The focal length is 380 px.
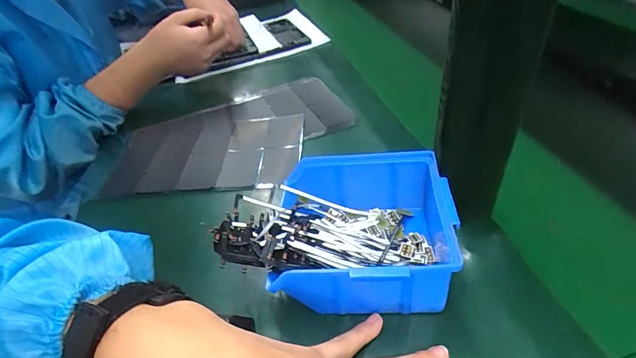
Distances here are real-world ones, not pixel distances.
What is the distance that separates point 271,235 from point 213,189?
0.159 m

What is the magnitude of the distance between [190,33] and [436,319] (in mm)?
494

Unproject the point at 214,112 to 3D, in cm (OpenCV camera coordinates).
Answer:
(-15.2, -9.7, 56.5)

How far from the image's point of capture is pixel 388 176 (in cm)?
34.7

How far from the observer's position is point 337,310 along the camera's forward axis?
29.1 cm

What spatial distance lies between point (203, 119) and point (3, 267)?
35.0 centimetres

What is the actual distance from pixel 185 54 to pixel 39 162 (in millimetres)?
239

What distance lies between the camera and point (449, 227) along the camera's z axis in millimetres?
266

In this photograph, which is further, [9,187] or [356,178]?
[9,187]

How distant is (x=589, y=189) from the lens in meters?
0.390

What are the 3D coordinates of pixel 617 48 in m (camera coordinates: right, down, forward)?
(0.590, -0.258, 0.749)

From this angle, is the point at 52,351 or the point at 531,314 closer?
the point at 52,351

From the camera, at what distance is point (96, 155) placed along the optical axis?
0.542m

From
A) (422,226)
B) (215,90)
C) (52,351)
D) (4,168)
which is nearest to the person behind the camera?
(52,351)

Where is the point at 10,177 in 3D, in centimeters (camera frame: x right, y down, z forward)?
(-37.3, -0.2, 47.3)

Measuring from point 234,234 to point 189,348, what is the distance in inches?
4.56

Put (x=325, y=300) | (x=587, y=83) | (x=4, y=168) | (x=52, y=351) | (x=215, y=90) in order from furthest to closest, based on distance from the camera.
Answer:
1. (x=587, y=83)
2. (x=215, y=90)
3. (x=4, y=168)
4. (x=325, y=300)
5. (x=52, y=351)

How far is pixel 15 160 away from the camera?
0.480 meters

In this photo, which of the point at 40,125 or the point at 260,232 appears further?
the point at 40,125

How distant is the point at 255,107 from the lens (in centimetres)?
55.2

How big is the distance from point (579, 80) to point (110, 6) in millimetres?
954

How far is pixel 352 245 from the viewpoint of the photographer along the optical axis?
0.320 metres

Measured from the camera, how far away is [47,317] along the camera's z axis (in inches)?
8.30
